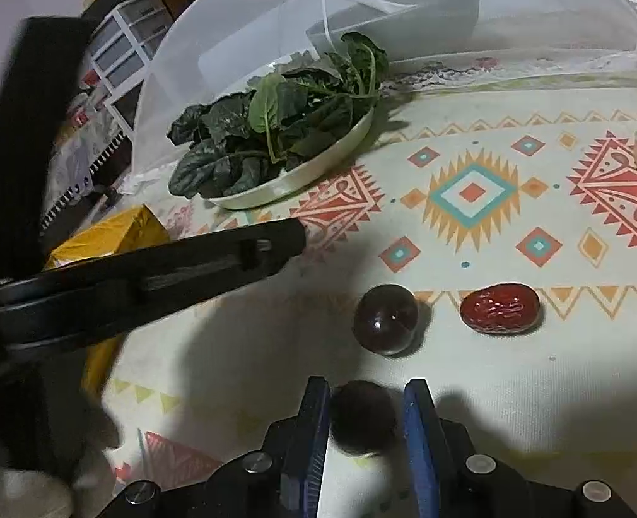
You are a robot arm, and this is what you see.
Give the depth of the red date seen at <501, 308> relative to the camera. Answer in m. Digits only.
0.132
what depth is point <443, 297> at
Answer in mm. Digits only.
167
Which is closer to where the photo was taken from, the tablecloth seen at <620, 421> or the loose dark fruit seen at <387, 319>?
tablecloth
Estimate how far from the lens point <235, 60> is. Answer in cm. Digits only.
49.4
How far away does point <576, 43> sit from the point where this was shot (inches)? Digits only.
8.7
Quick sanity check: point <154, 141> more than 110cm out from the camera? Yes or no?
no
